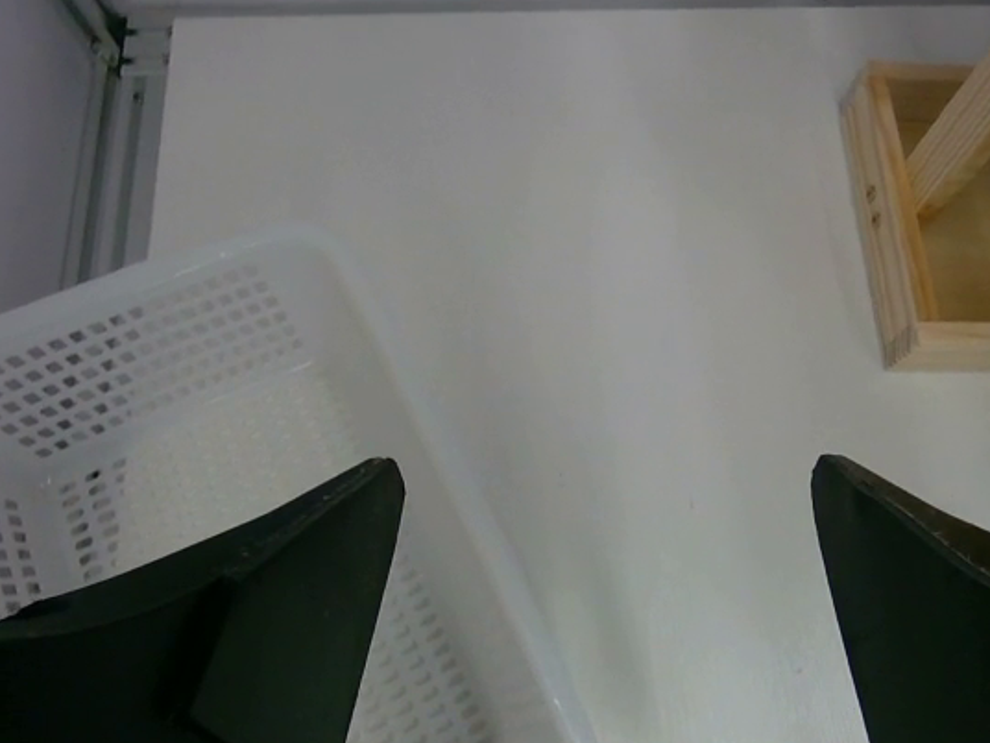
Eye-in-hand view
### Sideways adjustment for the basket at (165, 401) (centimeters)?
26.9 cm to the left.

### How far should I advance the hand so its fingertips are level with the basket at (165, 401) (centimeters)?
19.0 cm.

